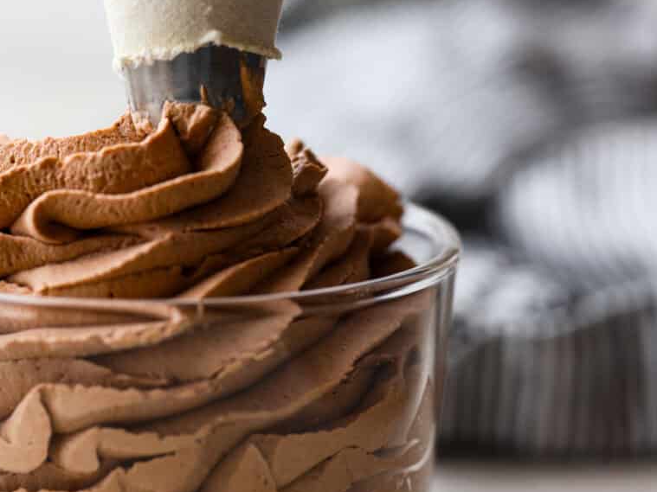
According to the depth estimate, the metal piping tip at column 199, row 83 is 342 millimetres from the camera.
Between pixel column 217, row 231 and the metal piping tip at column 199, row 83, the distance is 22 millimetres.
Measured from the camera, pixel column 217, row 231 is 335 millimetres away.
